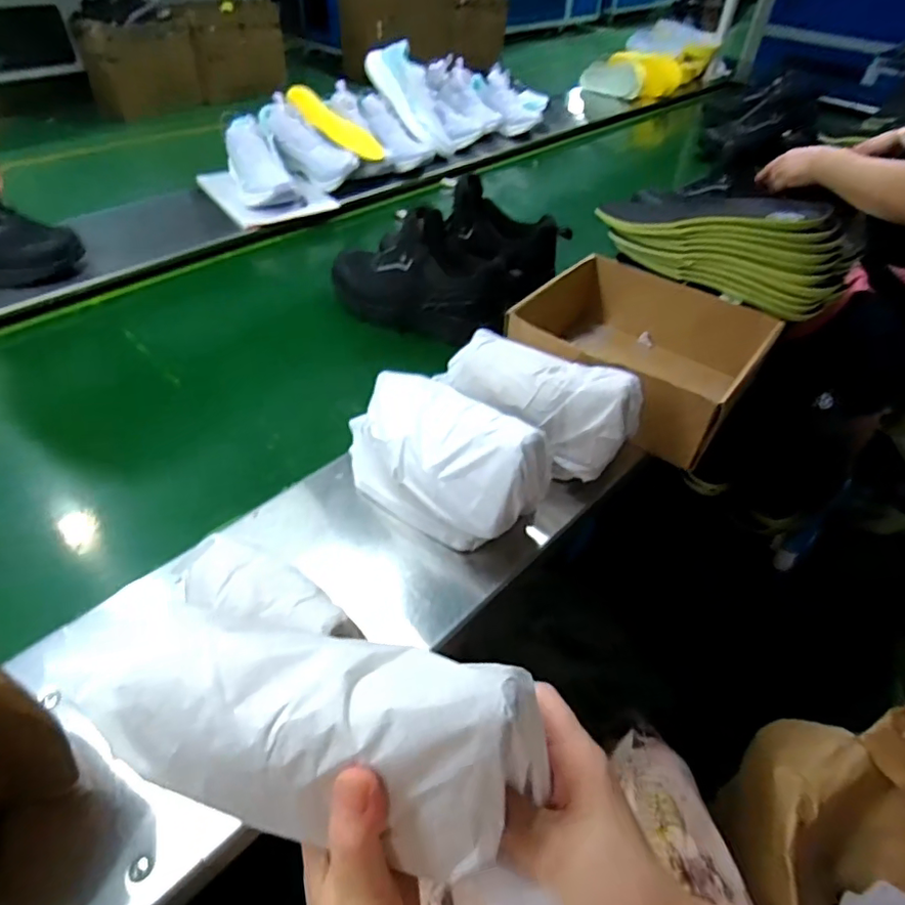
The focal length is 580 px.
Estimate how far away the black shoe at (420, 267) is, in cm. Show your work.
Opposite edges: (331, 280), (510, 280)
Physical size parallel to the image plane ~ 25.7 cm
Apparent size = 510 - 331 = 179 px
Depth = focal length * physical size / apparent size = 580 * 25.7 / 179 = 83.3 cm
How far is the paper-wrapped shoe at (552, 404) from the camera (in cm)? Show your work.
Opposite edges: (478, 330), (619, 450)
Physical size parallel to the image plane ~ 19.9 cm
Apparent size = sqrt((619 - 478)**2 + (450 - 330)**2) = 185 px
Depth = focal length * physical size / apparent size = 580 * 19.9 / 185 = 62.4 cm
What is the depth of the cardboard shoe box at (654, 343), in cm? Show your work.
Opposite edges: (511, 308), (712, 438)
Physical size parallel to the image plane ~ 30.4 cm
Apparent size = sqrt((712 - 511)**2 + (438 - 308)**2) = 239 px
Depth = focal length * physical size / apparent size = 580 * 30.4 / 239 = 73.8 cm
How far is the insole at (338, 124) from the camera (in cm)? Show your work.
Opposite edges: (287, 90), (381, 160)
Physical size parallel to the image plane ~ 23.6 cm
Apparent size = sqrt((381 - 287)**2 + (160 - 90)**2) = 117 px
Depth = focal length * physical size / apparent size = 580 * 23.6 / 117 = 117.0 cm
